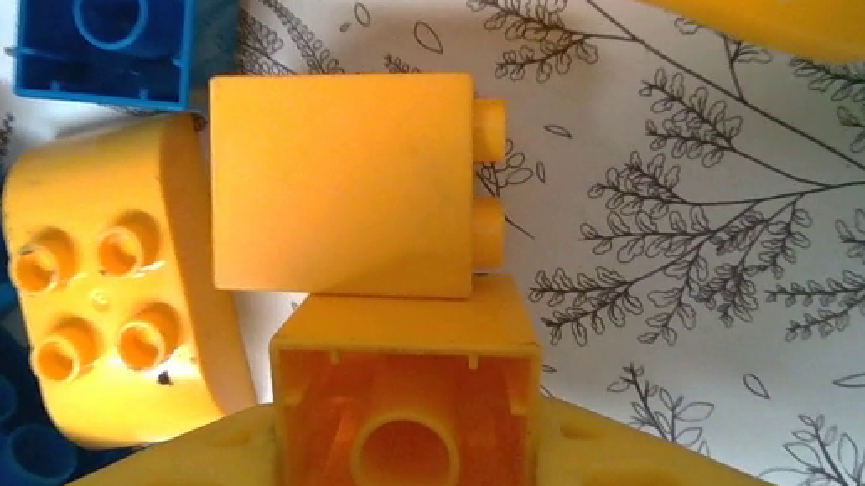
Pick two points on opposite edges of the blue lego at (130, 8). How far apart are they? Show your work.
Actual size ≈ 3.5 cm
Edges: (20, 2), (236, 14)
Size in pixels = √((236 - 20)² + (14 - 2)²) = 216 px
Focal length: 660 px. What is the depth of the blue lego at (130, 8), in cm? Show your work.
Distance = focal length · actual size / size in pixels = 660 · 3.5 / 216 = 10.7 cm
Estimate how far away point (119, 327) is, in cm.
11.0
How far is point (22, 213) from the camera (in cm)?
11.6
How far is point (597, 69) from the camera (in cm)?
11.8
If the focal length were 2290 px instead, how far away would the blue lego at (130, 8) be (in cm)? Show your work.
Distance = focal length · actual size / size in pixels = 2290 · 3.5 / 216 = 37.1 cm
